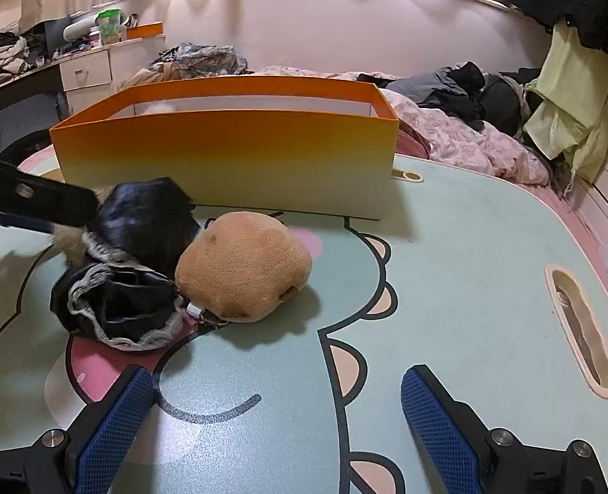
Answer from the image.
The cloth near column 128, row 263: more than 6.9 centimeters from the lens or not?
Yep.
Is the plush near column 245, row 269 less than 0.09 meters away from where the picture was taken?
Nope.
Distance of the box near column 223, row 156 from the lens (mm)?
181 millimeters.
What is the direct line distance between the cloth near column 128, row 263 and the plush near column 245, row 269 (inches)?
1.9 inches.
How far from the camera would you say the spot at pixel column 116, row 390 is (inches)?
3.1 inches.
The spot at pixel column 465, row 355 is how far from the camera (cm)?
13.0 centimeters.
